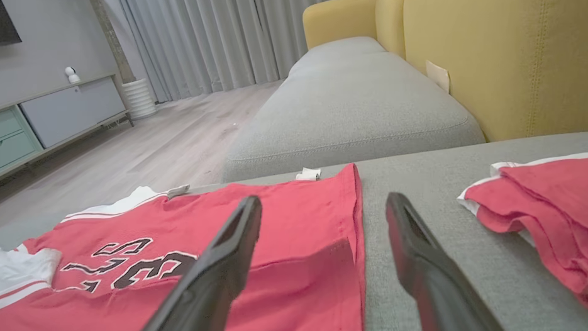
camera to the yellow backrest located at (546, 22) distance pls 428 millimetres
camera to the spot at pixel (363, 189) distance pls 341 millimetres
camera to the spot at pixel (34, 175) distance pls 2278 millimetres
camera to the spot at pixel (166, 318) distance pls 65 millimetres
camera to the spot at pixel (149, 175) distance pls 1735 millimetres
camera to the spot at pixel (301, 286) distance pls 212 millimetres
